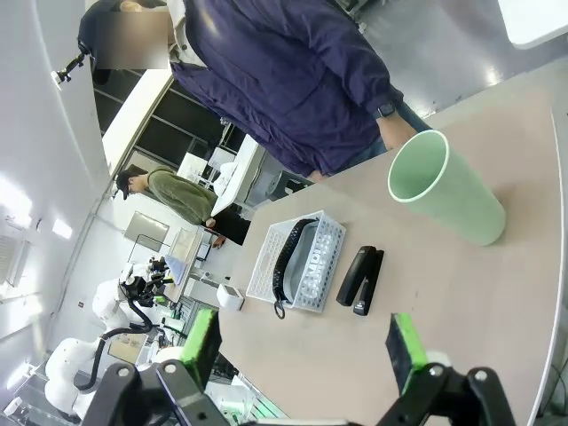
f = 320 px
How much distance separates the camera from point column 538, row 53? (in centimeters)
121.3
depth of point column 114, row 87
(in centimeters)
528.9
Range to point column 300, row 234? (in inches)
26.6
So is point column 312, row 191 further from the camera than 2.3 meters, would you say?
no
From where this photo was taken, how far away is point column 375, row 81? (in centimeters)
55.6
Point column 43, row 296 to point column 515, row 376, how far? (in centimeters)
520.5
